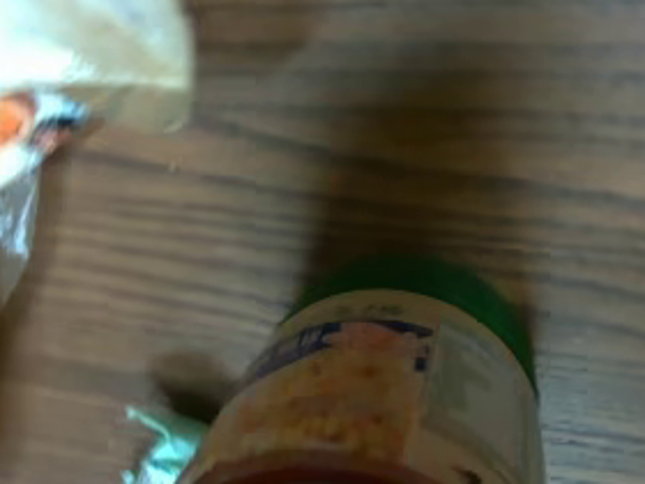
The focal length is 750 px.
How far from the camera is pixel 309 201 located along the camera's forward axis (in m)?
0.183

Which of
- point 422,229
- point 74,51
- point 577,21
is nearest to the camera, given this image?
point 74,51

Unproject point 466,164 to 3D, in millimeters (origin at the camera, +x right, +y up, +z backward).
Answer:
(33, 18, -171)

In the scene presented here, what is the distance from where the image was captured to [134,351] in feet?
0.684

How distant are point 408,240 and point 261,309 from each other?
4.3 centimetres

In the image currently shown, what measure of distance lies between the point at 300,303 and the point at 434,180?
0.046m

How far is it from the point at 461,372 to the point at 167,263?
0.305ft

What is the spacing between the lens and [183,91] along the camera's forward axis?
0.120 metres

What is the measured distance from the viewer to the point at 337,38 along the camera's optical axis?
0.169 m

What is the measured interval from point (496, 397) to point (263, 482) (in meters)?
0.047

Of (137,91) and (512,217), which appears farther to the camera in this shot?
(512,217)

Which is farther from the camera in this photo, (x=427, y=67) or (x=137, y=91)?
(x=427, y=67)

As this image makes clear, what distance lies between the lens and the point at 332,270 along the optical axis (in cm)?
18.4

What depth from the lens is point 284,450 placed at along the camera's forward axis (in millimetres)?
111

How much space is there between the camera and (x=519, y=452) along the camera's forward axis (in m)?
0.126

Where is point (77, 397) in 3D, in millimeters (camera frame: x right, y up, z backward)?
(-69, -45, -218)

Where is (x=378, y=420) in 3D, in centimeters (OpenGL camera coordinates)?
(0.9, -2.8, -11.5)

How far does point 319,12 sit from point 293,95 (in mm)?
19

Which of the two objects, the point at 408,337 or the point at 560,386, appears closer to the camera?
the point at 408,337

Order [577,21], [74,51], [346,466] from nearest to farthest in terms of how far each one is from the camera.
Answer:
[346,466] → [74,51] → [577,21]

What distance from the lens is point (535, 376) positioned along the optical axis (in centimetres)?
18.0

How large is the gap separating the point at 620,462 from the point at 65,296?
154 millimetres

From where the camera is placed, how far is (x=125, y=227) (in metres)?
0.196
